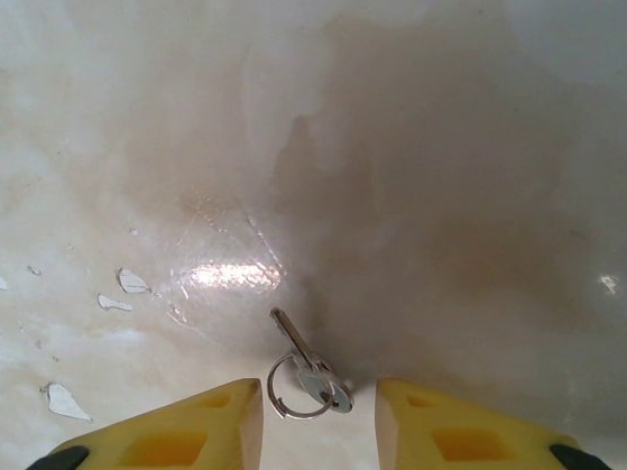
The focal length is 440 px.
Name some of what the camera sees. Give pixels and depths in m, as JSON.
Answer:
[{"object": "key", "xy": [309, 365], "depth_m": 0.098}]

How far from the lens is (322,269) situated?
0.091 m

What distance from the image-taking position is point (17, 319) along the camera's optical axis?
127 millimetres

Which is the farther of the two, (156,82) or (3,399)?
(3,399)

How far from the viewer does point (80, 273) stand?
0.113 meters

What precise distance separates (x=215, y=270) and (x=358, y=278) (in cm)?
3.3

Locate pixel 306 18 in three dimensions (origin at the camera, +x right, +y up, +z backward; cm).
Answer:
(-0.1, 3.7, -7.5)

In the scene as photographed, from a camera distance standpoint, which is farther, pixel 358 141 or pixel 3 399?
pixel 3 399

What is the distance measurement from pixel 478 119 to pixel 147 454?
76mm

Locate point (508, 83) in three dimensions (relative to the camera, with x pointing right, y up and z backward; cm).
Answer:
(3.1, 2.4, -6.9)

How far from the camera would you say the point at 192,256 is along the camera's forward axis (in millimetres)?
100

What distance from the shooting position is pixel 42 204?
4.27 inches

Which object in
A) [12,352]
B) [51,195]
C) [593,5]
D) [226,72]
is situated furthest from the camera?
[12,352]

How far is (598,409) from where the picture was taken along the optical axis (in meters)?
0.083

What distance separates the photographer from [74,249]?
0.110 metres

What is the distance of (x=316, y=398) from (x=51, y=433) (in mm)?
99

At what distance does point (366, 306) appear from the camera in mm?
90
